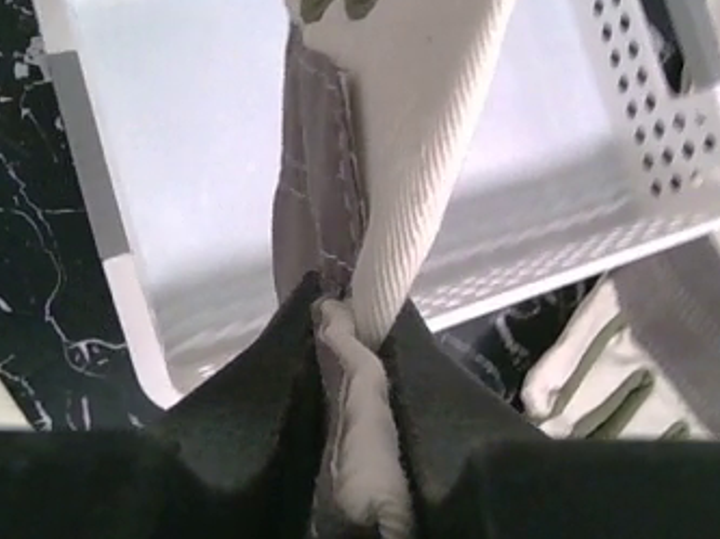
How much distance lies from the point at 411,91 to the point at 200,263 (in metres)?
0.314

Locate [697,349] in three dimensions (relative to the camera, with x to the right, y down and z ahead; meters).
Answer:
(0.184, 0.043, 0.469)

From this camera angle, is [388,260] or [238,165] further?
[238,165]

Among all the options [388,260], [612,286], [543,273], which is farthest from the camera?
[612,286]

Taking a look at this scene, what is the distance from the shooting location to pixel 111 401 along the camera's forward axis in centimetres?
39.3

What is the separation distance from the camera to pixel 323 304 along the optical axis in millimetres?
123

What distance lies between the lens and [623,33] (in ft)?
1.440

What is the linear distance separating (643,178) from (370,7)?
38.4 cm

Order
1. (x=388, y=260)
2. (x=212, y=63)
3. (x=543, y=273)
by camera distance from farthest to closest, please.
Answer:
(x=212, y=63)
(x=543, y=273)
(x=388, y=260)

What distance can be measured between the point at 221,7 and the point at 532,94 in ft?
0.574

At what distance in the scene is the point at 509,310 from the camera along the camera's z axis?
45.2 centimetres

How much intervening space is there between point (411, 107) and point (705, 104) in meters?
0.349

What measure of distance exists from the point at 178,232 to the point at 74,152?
95mm

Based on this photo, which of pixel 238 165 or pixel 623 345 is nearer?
pixel 238 165

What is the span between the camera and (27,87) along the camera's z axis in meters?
0.388

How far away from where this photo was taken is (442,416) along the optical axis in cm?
8.6

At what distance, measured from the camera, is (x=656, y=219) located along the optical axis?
1.454ft

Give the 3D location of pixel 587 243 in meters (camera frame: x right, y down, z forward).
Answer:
(0.115, -0.014, 0.432)

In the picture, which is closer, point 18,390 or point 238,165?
point 18,390

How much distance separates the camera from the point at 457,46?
0.317ft

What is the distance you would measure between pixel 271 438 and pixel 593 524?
4.9cm

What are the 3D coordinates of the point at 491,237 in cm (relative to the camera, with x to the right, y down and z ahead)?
(7.0, -1.8, 45.1)

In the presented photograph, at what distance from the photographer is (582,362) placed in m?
0.438
